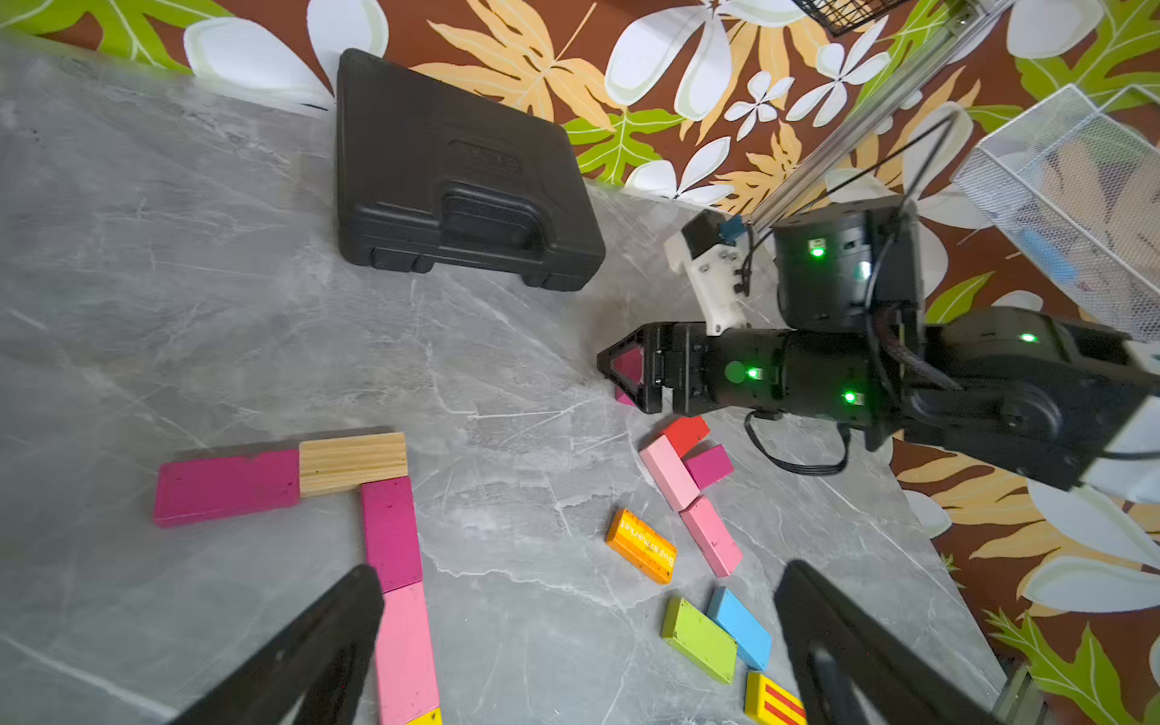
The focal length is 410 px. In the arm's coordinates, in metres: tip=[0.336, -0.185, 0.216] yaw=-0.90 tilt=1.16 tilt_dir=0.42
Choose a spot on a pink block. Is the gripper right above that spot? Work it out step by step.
Pink block: at (404, 654)
Where the gripper would land: (412, 637)
Error right in the picture: about -0.003 m
Error up in the picture: about -0.007 m
Picture right, in the arm's axes = (cos(yaw), sin(yaw)) = (cos(-0.90), sin(-0.90)) = (0.622, -0.783)
Picture up, in the arm's axes = (-sin(yaw), cos(yaw)) = (0.783, 0.622)
Move = error right * picture right + error up * picture up = -0.003 * (0.622, -0.783) + (-0.007) * (0.783, 0.622) = (-0.007, -0.002) m
New position = tip + move = (0.336, -0.185) + (-0.007, -0.002) = (0.329, -0.187) m
Length of the move = sqrt((-0.007)^2 + (-0.002)^2) = 0.007 m
Lined up (within 0.02 m)? 0.007 < 0.02, so yes
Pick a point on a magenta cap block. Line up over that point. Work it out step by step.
Magenta cap block: at (225, 487)
Where the gripper would land: (412, 637)
Error right in the picture: about -0.112 m
Error up in the picture: about 0.061 m
Picture right, in the arm's axes = (cos(yaw), sin(yaw)) = (cos(-0.90), sin(-0.90)) = (0.622, -0.783)
Picture up, in the arm's axes = (-sin(yaw), cos(yaw)) = (0.783, 0.622)
Move = error right * picture right + error up * picture up = -0.112 * (0.622, -0.783) + 0.061 * (0.783, 0.622) = (-0.022, 0.126) m
New position = tip + move = (0.336, -0.185) + (-0.022, 0.126) = (0.314, -0.059) m
Length of the move = sqrt((-0.022)^2 + 0.126^2) = 0.128 m
Lined up already (within 0.02 m)? 0.128 >= 0.02, so no
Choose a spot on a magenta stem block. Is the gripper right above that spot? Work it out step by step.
Magenta stem block: at (389, 534)
Where the gripper would land: (412, 637)
Error right in the picture: about -0.025 m
Error up in the picture: about 0.048 m
Picture right, in the arm's axes = (cos(yaw), sin(yaw)) = (cos(-0.90), sin(-0.90)) = (0.622, -0.783)
Picture up, in the arm's axes = (-sin(yaw), cos(yaw)) = (0.783, 0.622)
Move = error right * picture right + error up * picture up = -0.025 * (0.622, -0.783) + 0.048 * (0.783, 0.622) = (0.022, 0.049) m
New position = tip + move = (0.336, -0.185) + (0.022, 0.049) = (0.358, -0.136) m
Length of the move = sqrt(0.022^2 + 0.049^2) = 0.054 m
Lined up (within 0.02 m)? 0.054 >= 0.02, so no
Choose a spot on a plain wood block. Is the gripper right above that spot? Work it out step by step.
Plain wood block: at (352, 464)
Where the gripper would land: (412, 637)
Error right in the picture: about -0.056 m
Error up in the picture: about 0.084 m
Picture right, in the arm's axes = (cos(yaw), sin(yaw)) = (cos(-0.90), sin(-0.90)) = (0.622, -0.783)
Picture up, in the arm's axes = (-sin(yaw), cos(yaw)) = (0.783, 0.622)
Move = error right * picture right + error up * picture up = -0.056 * (0.622, -0.783) + 0.084 * (0.783, 0.622) = (0.031, 0.096) m
New position = tip + move = (0.336, -0.185) + (0.031, 0.096) = (0.367, -0.089) m
Length of the move = sqrt(0.031^2 + 0.096^2) = 0.101 m
Lined up (within 0.02 m)? 0.101 >= 0.02, so no
